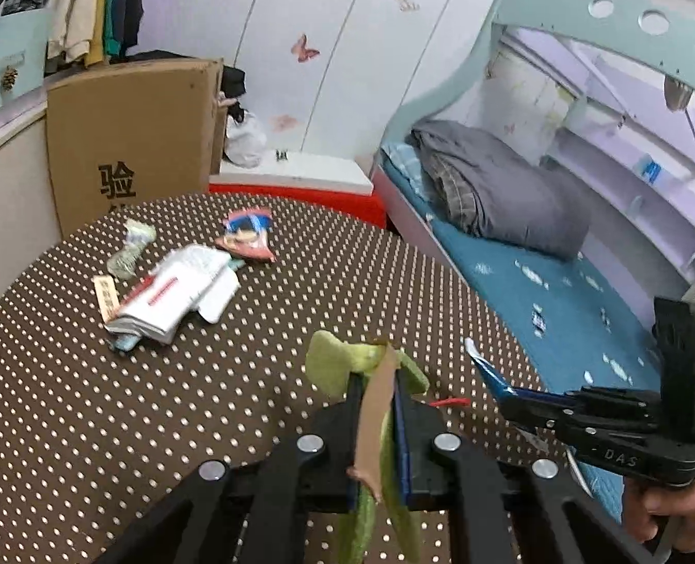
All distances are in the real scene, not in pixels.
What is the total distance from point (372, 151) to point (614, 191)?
1.397 metres

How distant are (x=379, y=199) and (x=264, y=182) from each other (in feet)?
1.642

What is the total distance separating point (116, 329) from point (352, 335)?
0.191 meters

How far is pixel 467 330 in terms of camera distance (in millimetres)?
308

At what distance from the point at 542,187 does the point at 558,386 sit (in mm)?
922

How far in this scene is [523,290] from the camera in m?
0.938

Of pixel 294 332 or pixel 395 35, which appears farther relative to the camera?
pixel 395 35

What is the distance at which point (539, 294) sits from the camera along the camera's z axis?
37.53 inches

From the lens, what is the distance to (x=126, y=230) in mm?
288

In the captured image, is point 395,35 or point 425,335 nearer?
point 425,335

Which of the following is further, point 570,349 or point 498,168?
point 498,168

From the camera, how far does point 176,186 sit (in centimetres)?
70.3

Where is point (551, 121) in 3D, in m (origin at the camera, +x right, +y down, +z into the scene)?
(1.265, -1.064, 1.533)

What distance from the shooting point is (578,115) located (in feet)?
4.799

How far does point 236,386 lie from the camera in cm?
20.3

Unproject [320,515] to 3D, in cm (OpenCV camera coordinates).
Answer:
(-1.9, 13.7, 15.0)

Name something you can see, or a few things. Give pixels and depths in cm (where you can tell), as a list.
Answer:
- crumpled greenish wrapper (130,251): 25.7 cm
- thin red stem (448,401): 22.5 cm
- cardboard box (132,138): 56.6 cm
- sachet (484,369)
- bed (551,277): 108.6 cm
- white folded packet (176,292): 20.6 cm

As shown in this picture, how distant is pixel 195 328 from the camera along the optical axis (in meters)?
0.228
